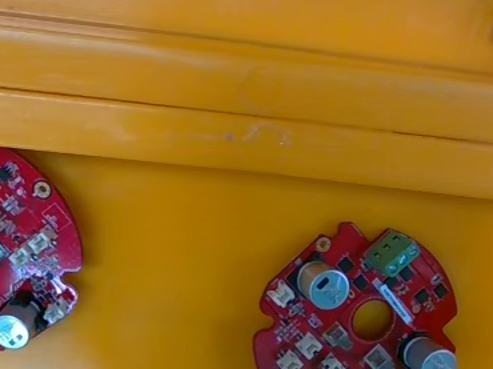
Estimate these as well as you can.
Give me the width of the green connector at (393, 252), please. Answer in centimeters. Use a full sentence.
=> To grasp the green connector at (393, 252), the gripper must open about 1.8 cm.
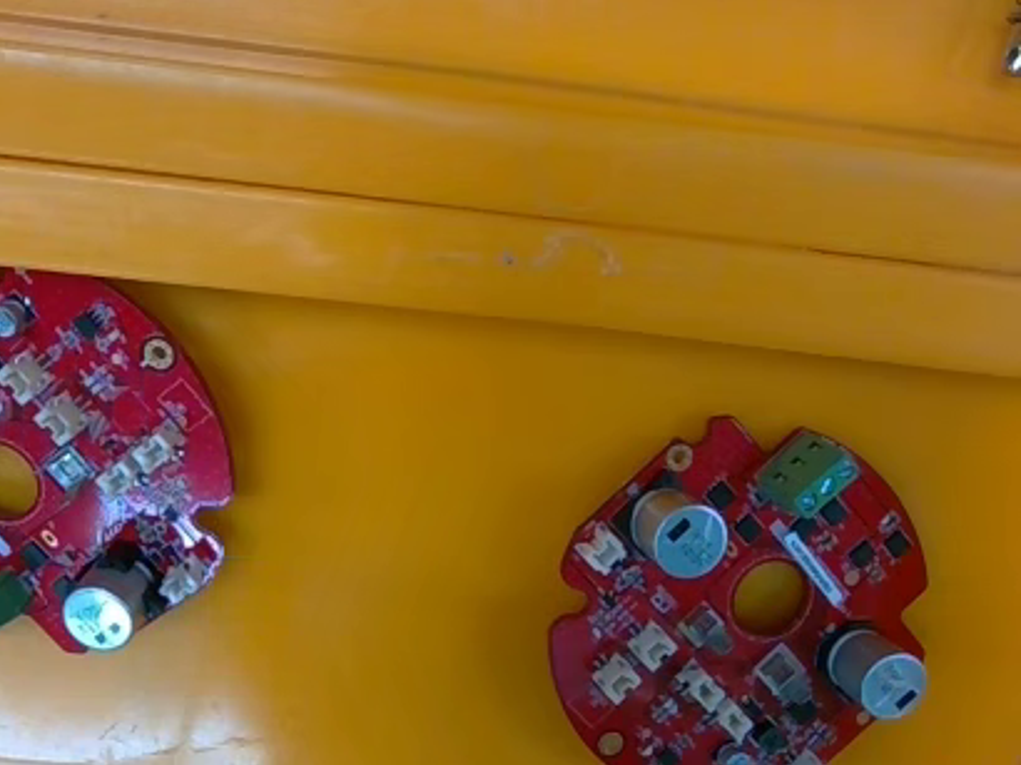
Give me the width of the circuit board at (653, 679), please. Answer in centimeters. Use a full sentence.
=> To grasp the circuit board at (653, 679), the gripper must open about 9.1 cm.
